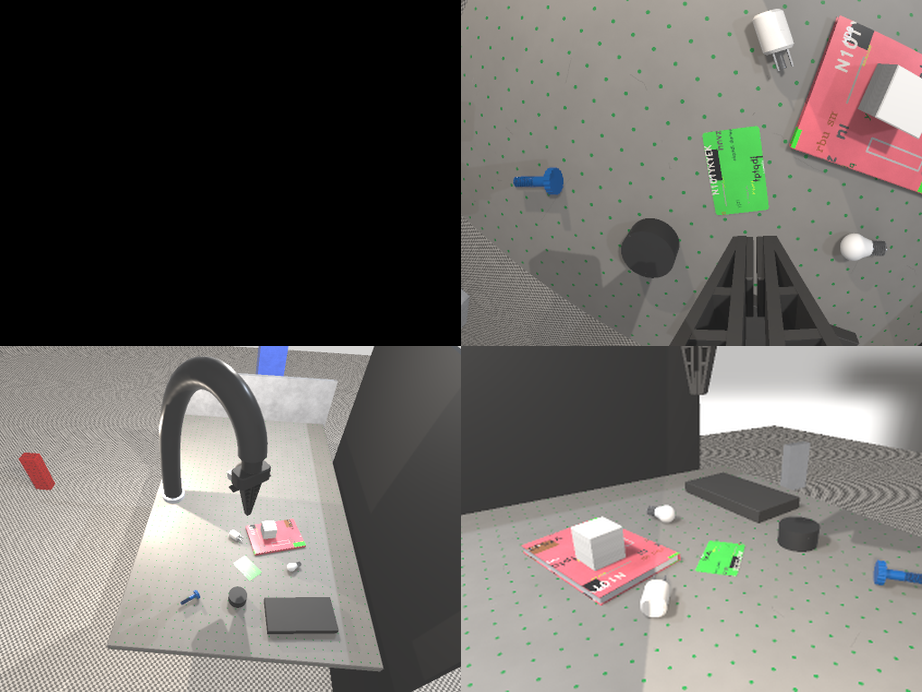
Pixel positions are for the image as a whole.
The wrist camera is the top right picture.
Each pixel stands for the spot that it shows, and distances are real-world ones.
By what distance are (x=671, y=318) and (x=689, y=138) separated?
231 millimetres

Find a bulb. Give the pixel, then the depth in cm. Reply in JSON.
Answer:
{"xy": [861, 247], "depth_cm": 30.0}

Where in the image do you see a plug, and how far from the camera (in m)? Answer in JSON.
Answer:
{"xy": [774, 35], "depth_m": 0.250}

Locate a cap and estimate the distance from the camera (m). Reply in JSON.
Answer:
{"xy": [651, 248], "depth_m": 0.332}

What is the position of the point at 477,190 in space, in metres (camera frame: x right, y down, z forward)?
(-0.287, 0.028, 0.388)

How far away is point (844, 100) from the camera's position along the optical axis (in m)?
0.27

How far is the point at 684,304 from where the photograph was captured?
38.8 cm

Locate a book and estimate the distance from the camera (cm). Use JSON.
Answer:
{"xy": [874, 140], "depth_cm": 27.8}

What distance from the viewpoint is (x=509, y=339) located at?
1.86 meters

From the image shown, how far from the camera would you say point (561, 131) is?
0.34 m

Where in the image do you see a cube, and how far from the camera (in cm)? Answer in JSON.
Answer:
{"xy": [899, 98], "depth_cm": 22.0}

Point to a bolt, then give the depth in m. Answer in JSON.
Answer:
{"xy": [549, 181], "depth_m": 0.329}

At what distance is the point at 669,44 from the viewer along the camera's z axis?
29.3cm

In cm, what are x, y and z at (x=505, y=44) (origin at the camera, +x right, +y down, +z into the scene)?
(-21.2, -13.4, 31.9)

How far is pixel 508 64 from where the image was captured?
0.33m

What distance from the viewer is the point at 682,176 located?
33.2cm

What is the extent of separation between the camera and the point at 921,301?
343 millimetres
